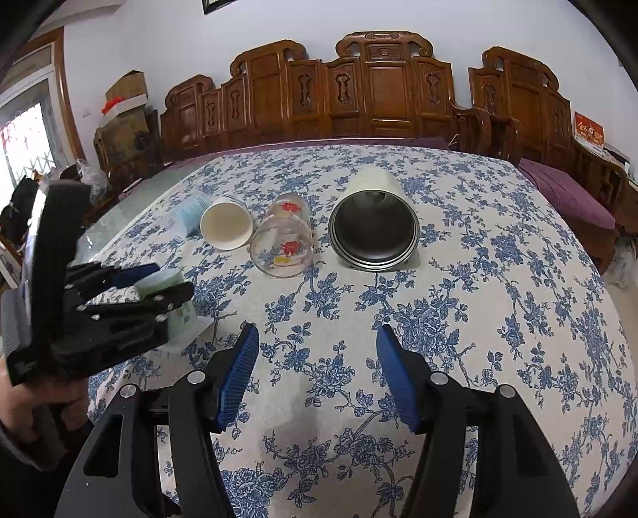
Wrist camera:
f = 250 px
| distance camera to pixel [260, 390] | 176 millimetres |
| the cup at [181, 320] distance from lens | 201 millimetres |
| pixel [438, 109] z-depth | 956 millimetres |
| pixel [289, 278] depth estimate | 269 millimetres |
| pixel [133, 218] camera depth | 526 millimetres |
